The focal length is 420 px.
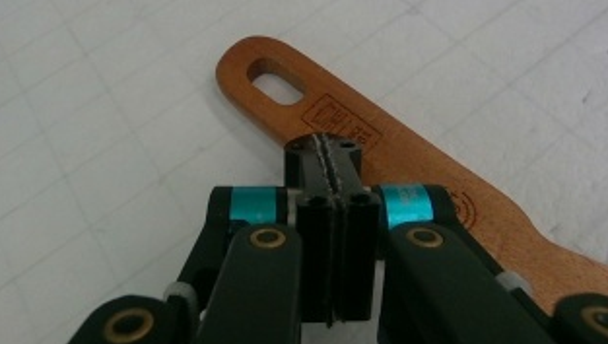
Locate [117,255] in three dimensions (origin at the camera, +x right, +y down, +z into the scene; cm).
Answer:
(-5.0, 2.2, 11.1)

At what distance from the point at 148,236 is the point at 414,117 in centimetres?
8.0

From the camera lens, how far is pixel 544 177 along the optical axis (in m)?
0.11

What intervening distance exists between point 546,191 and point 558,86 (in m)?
0.03

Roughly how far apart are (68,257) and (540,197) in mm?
124

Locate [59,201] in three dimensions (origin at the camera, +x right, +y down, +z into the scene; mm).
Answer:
(-71, 8, 118)

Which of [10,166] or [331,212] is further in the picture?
[10,166]

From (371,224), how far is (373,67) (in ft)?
0.23

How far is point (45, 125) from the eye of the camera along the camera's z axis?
0.13 metres

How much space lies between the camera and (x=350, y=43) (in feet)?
0.44

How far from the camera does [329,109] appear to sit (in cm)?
11.3

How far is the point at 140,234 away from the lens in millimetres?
113

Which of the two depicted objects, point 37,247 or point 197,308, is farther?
point 37,247

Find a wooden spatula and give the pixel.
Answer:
(406, 175)

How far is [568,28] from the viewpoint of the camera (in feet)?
0.42

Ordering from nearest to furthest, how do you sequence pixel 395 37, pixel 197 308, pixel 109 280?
pixel 197 308
pixel 109 280
pixel 395 37

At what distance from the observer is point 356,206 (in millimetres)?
71

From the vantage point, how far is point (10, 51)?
14.3 centimetres
